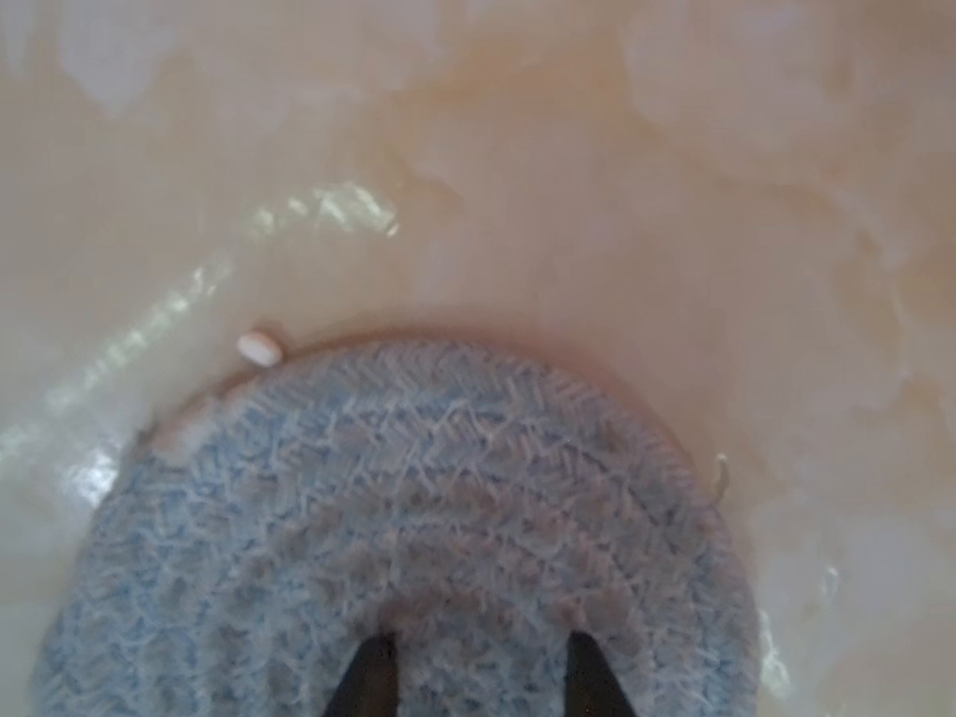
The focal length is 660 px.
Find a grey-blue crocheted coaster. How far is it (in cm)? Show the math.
Location: (423, 489)
Edge pixels: (60, 613), (754, 613)
Apparent size = 754 − 60 = 694 px
True size ≈ 10.5 cm
Depth = focal length × true size / apparent size = 660 × 10.5 / 694 = 10.0 cm
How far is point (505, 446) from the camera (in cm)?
9.2
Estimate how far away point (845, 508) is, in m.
0.099
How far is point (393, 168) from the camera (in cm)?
8.8
